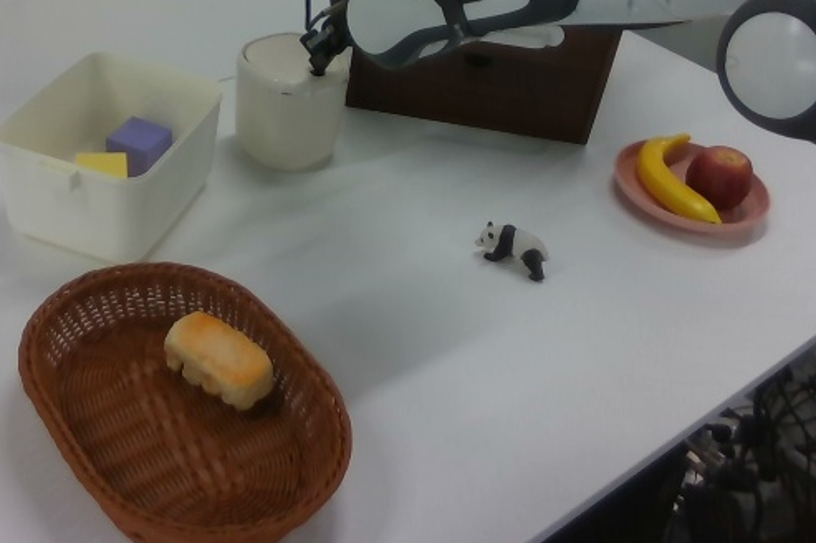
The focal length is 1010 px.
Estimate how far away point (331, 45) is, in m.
1.195
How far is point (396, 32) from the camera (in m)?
0.915
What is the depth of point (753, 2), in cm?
64.1
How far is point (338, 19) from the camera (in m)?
1.131
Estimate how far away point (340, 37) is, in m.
1.166
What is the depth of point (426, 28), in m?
0.893
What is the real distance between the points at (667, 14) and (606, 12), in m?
0.046
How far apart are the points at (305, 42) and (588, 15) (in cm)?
41.7
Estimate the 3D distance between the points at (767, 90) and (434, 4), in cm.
31.5
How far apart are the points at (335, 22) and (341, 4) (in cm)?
2.8
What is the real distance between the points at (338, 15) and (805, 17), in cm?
58.2
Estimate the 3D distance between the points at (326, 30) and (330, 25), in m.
0.007
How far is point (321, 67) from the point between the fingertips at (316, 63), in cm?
1.8
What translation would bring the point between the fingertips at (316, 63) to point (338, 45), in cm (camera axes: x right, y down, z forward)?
2.3, -1.5, -7.6
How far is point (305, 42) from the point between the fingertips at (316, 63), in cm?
10.7
